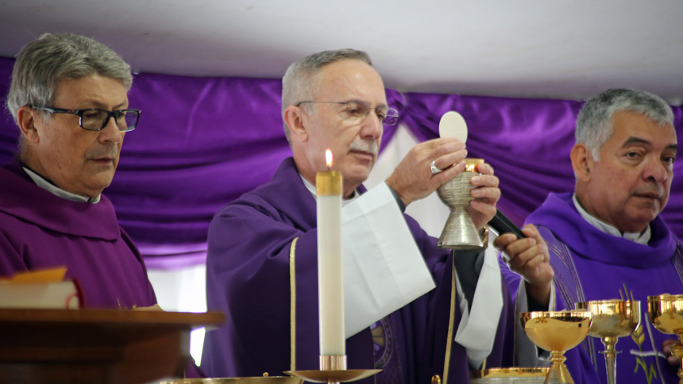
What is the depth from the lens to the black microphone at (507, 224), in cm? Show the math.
Edge pixels: (496, 212), (525, 237)
Real span parallel to the image plane ≈ 7.7 cm
Span in pixels = sqrt((525 - 496)^2 + (237 - 212)^2) = 38 px
Focal length ≈ 2000 px
Distance = focal length * real span / span in pixels = 2000 * 7.7 / 38 = 405.3 cm
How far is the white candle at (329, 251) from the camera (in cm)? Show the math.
Edge pixels: (328, 170), (332, 355)
Real span parallel to the image plane ≈ 28.5 cm
Span in pixels = sqrt((332 - 328)^2 + (355 - 170)^2) = 185 px
Distance = focal length * real span / span in pixels = 2000 * 28.5 / 185 = 308.1 cm
